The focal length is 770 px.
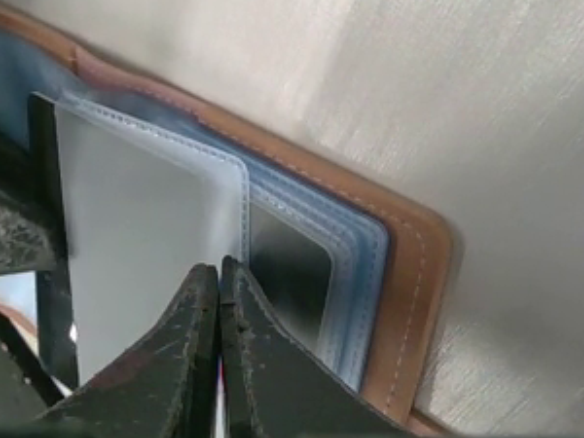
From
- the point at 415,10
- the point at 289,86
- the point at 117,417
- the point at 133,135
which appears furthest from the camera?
the point at 133,135

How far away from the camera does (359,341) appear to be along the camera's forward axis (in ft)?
0.453

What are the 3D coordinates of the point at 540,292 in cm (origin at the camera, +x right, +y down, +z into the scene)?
(3.7, 1.1, 11.7)

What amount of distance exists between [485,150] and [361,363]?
47 millimetres

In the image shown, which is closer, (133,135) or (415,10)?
(415,10)

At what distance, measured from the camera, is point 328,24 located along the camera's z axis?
125 millimetres

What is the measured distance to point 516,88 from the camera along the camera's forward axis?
107 millimetres

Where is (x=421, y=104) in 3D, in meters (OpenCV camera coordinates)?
(0.020, -0.018, 0.118)

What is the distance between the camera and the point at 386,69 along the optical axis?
4.74 inches

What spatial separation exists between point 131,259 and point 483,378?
0.266ft

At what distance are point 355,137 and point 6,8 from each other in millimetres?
114

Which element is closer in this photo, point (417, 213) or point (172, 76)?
point (417, 213)

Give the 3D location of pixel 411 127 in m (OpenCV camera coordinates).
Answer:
(0.019, -0.015, 0.121)

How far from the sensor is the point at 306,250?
0.139 metres

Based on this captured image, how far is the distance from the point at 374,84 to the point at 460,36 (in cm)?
1.8

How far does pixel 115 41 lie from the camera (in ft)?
0.545

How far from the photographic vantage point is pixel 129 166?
160 millimetres

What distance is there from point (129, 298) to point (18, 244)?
30mm

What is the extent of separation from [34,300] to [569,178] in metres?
0.166

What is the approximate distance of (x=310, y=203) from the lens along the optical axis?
5.37 inches

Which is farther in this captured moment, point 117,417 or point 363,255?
point 363,255

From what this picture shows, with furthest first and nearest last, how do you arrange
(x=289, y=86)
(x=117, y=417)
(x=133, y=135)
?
(x=133, y=135)
(x=289, y=86)
(x=117, y=417)

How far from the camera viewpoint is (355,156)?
0.131 meters
